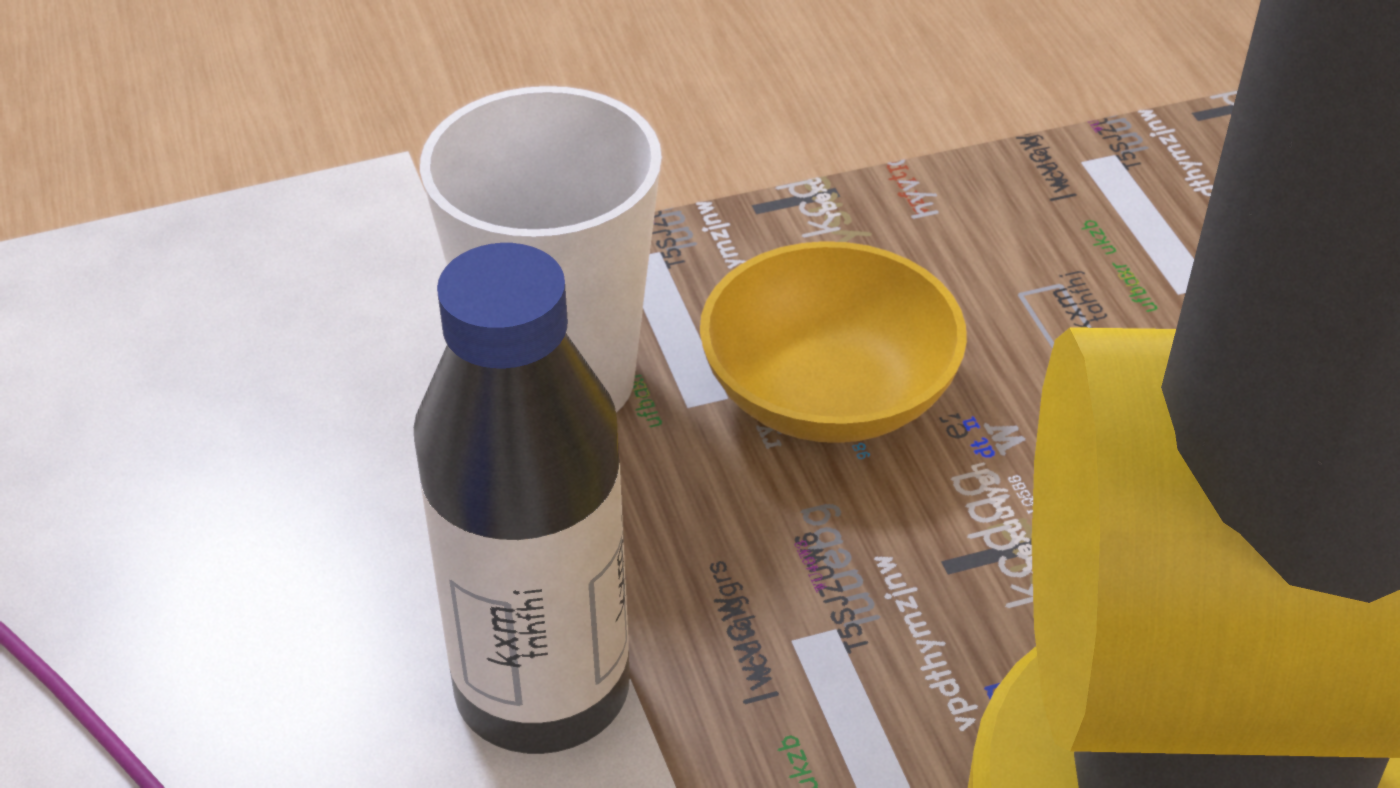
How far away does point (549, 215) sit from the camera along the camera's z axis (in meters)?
0.65

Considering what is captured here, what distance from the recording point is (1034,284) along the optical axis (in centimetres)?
69.5

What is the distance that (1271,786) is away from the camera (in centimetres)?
44.5

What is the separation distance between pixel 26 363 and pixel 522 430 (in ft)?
0.88

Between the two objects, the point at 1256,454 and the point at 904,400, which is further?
the point at 904,400

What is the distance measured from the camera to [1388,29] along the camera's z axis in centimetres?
30.0

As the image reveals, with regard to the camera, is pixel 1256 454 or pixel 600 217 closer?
pixel 1256 454

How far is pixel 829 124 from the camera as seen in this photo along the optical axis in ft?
5.96

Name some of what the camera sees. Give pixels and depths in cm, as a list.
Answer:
- bottle (523, 508): 48.1 cm
- bowl (832, 340): 66.9 cm

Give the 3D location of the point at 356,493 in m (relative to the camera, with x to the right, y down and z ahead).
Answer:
(-0.109, 0.031, 0.623)

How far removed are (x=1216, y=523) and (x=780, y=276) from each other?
292mm

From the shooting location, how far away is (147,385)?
25.91 inches

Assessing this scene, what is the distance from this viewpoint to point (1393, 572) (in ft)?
1.27

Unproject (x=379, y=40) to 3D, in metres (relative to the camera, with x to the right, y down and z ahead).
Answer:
(-0.311, -0.344, 1.917)

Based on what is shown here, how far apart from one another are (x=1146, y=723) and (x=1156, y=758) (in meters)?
0.05

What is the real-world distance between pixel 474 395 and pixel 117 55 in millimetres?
1555

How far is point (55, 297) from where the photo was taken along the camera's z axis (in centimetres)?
68.9

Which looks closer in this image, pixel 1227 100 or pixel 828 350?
pixel 828 350
